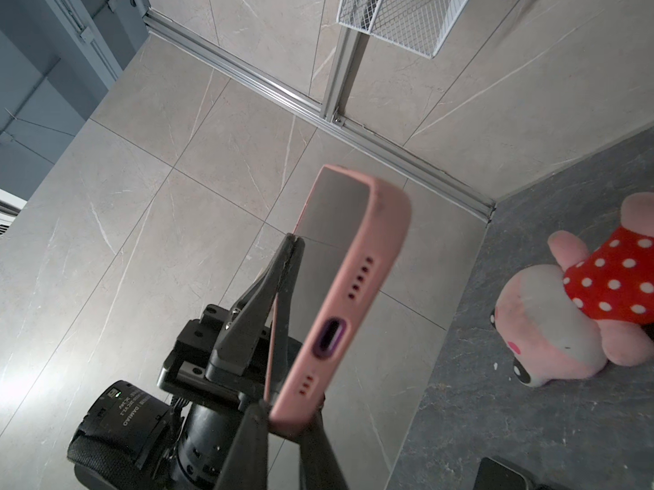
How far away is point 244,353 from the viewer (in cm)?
16.2

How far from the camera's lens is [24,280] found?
558 millimetres

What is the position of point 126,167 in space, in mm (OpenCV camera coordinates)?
(-468, -168, 649)

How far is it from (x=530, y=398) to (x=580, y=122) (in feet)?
1.269

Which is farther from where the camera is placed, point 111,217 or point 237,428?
point 111,217

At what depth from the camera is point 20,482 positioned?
486 millimetres

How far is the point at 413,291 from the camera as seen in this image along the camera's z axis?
718mm

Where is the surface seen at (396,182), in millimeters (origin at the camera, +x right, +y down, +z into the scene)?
(159, -138, 754)

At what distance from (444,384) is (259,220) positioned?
18.30 inches

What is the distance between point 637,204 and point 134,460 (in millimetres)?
448

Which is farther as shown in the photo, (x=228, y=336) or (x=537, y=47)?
(x=537, y=47)

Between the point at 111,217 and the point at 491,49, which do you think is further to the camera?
the point at 111,217

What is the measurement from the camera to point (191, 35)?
28.58 inches

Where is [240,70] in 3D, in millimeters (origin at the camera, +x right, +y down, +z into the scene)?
(-220, -406, 734)

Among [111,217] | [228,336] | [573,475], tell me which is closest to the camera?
[228,336]

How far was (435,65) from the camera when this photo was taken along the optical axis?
0.537 meters

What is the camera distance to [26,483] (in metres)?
0.487

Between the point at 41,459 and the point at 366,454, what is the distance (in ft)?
2.056

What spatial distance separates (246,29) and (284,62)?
0.334ft

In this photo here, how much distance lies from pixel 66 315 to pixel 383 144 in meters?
0.780

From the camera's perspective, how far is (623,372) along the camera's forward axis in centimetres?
32.8

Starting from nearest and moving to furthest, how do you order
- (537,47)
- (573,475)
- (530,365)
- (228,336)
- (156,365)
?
(228,336) < (573,475) < (530,365) < (537,47) < (156,365)

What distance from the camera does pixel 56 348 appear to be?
1.778 feet
